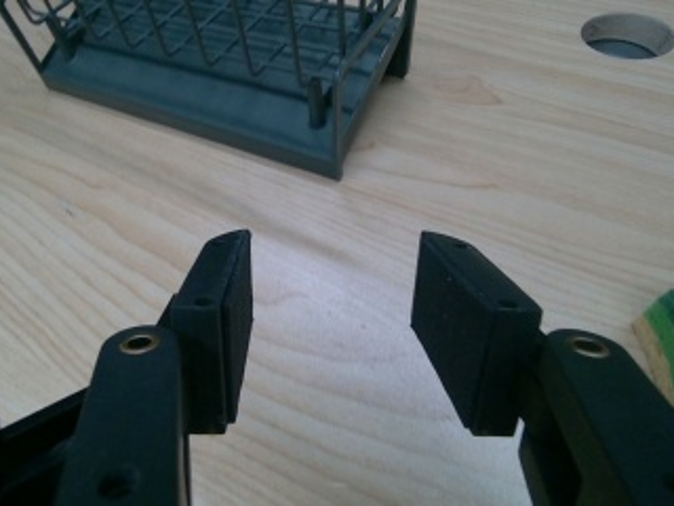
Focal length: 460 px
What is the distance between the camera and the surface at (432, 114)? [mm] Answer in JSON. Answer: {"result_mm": 260}
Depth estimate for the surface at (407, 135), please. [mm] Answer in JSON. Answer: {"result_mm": 250}
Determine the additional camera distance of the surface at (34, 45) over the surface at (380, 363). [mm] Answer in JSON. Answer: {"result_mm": 152}
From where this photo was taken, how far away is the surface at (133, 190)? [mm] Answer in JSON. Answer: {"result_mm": 239}
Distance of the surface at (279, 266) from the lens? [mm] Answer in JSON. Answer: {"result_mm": 207}
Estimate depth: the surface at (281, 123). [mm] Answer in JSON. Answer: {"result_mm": 237}
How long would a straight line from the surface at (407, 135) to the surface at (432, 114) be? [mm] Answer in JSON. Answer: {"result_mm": 22}
